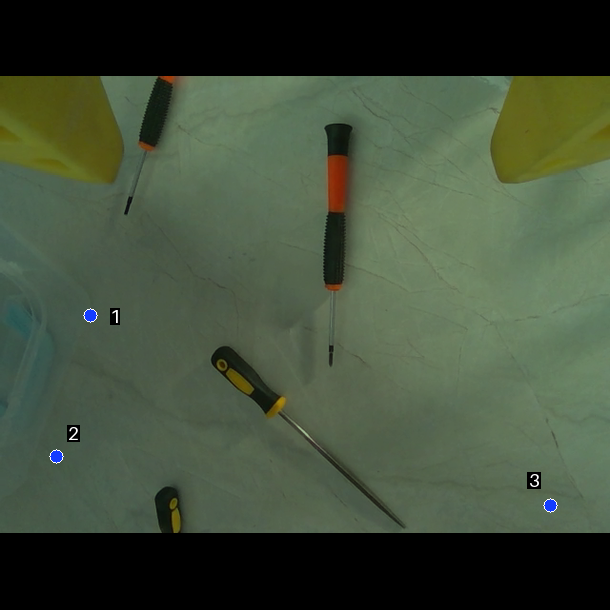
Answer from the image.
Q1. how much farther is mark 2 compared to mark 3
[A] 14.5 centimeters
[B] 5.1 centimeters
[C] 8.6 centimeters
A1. [A] 14.5 centimeters

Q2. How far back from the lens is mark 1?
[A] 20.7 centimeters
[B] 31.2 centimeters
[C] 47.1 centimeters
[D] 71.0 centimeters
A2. [B] 31.2 centimeters

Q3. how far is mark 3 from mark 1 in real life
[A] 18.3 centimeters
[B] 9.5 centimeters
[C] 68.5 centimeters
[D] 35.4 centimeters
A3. [D] 35.4 centimeters

